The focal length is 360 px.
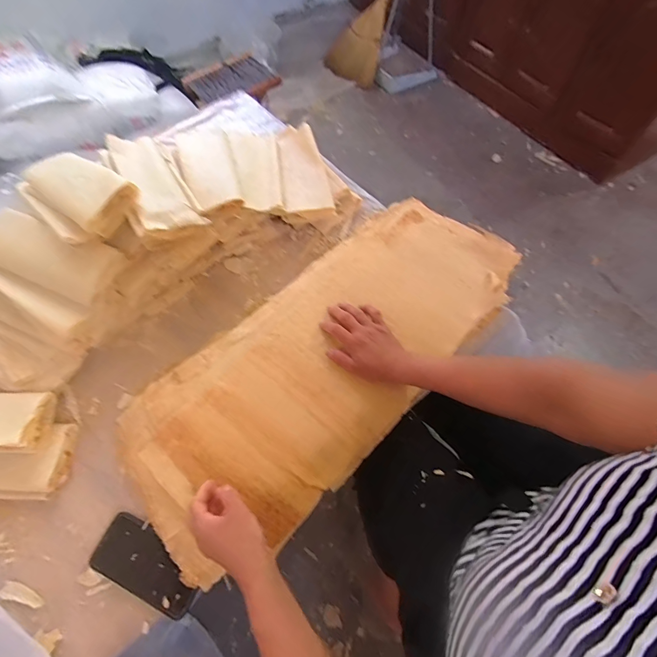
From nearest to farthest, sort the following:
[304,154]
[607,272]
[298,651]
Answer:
[298,651]
[304,154]
[607,272]

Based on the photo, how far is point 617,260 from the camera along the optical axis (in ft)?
4.287

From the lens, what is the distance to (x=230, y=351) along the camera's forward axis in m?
0.635

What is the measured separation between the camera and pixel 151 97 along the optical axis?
1.562 meters

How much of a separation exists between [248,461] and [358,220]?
553 millimetres

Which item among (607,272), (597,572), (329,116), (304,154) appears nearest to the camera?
(597,572)

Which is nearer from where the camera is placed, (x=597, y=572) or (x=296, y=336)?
(x=597, y=572)

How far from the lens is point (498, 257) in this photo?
690mm

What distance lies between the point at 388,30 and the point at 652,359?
6.711 feet

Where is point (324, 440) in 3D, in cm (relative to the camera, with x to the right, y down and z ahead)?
(-0.7, 17.5, 56.5)

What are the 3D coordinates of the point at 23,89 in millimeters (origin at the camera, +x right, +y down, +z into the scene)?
(-1180, -927, 1395)

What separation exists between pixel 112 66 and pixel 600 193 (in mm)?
2079

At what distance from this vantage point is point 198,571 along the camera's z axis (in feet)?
1.667

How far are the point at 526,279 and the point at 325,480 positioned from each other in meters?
1.126

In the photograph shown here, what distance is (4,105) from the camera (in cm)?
133.5

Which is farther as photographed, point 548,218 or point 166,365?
point 548,218

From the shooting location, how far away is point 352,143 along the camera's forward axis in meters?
1.696

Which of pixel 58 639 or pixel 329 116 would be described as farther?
pixel 329 116

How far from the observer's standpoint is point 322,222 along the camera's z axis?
79.9 cm

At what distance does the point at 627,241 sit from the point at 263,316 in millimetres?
1443

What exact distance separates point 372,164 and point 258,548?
163.1 centimetres

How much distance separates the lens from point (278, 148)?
0.857m

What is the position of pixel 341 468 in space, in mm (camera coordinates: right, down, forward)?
(20, 218, 561)
